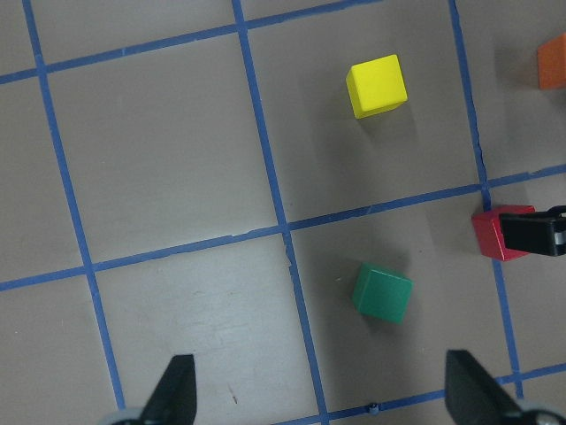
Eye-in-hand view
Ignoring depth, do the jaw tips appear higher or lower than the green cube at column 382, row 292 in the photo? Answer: The jaw tips are lower in the photo.
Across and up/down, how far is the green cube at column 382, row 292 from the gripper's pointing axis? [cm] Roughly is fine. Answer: It's 9 cm right and 6 cm down.
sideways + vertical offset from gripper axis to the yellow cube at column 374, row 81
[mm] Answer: Move 81 mm right and 167 mm up.
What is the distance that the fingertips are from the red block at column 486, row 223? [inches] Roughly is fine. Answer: It's 14 in.
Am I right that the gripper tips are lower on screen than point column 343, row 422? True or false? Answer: False.
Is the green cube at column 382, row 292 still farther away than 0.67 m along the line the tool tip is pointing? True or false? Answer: false
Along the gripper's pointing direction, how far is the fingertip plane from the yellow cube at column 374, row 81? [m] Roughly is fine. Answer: The yellow cube at column 374, row 81 is 0.29 m ahead.
